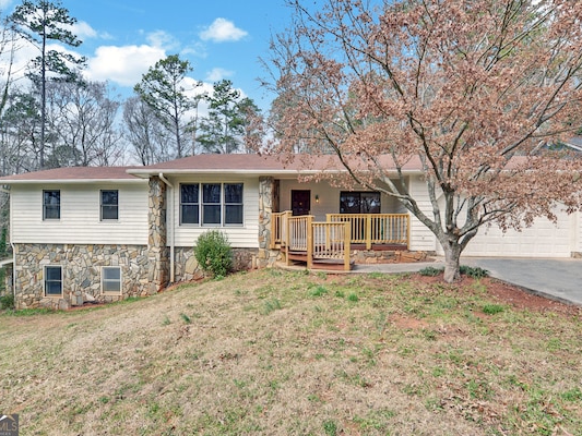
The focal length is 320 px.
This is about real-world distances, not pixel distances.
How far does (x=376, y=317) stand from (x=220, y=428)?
8.92 ft

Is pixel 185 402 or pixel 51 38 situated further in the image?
pixel 51 38

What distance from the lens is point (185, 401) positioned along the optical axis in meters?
3.10

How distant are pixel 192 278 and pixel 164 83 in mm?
15454

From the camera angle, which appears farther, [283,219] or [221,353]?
[283,219]

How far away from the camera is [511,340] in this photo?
3858 millimetres

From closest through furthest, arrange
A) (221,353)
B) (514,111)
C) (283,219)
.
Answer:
(221,353), (514,111), (283,219)

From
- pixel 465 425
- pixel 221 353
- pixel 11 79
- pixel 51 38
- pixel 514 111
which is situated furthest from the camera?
pixel 51 38

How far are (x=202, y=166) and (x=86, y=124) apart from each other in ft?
52.7

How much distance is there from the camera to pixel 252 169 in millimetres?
9508

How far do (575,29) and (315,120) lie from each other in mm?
3801

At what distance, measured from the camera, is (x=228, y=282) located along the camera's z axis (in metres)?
8.20

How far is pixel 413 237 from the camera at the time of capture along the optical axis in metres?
9.59

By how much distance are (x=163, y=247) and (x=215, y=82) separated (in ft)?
47.8

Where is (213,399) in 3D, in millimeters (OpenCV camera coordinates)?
(-728, 1715, 3085)

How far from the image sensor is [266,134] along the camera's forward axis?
7.14 metres

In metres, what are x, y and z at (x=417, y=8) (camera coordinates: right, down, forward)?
(1.67, -2.77, 4.21)

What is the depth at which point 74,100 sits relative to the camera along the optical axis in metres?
20.7

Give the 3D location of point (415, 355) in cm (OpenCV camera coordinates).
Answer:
(138, 153, 355)

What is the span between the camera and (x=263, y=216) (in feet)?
32.2

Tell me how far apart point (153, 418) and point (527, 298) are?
5930mm

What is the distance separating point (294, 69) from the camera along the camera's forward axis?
21.1 feet

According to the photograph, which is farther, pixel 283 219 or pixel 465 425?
pixel 283 219
